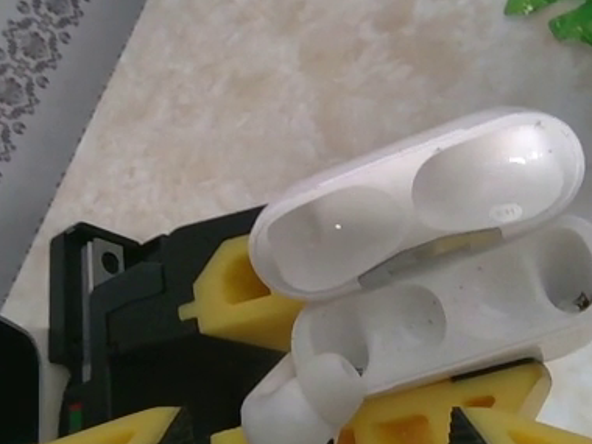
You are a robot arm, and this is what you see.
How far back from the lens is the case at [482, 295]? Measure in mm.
108 millimeters
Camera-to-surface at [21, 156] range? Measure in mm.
696 millimeters
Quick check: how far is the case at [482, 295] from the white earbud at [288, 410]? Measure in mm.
39 millimeters
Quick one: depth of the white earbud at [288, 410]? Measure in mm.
100 millimeters
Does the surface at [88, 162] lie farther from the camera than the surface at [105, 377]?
yes
